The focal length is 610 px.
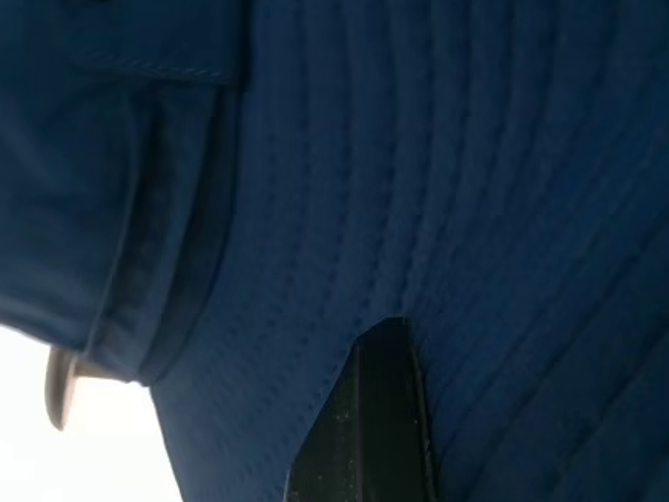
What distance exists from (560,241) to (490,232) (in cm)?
1.3

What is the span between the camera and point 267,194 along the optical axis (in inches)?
5.07

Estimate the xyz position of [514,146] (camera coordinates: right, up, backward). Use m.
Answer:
(0.023, 0.014, -0.079)

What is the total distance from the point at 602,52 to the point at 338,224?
5.4 cm

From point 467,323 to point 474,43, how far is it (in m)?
0.038

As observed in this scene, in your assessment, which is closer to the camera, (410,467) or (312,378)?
(410,467)

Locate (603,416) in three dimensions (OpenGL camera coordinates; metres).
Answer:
(0.029, -0.018, -0.064)

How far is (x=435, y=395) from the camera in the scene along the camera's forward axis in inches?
2.96

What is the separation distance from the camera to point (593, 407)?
0.206ft

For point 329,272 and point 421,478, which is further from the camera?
point 329,272

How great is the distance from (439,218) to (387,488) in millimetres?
42

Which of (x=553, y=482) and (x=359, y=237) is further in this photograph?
(x=359, y=237)

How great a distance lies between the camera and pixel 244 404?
0.139 meters

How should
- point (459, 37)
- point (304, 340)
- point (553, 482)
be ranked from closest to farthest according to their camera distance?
point (553, 482) → point (459, 37) → point (304, 340)

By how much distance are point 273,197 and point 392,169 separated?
3.5 centimetres

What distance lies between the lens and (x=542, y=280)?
6.8cm

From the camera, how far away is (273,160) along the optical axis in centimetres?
12.6

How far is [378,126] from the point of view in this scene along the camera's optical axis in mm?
101

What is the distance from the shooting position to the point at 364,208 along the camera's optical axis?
105mm

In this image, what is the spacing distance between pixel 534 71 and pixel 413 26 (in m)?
0.024

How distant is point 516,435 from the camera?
64 millimetres

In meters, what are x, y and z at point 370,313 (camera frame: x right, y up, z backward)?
(0.006, -0.011, -0.102)

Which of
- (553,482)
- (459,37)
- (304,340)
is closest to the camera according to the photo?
(553,482)
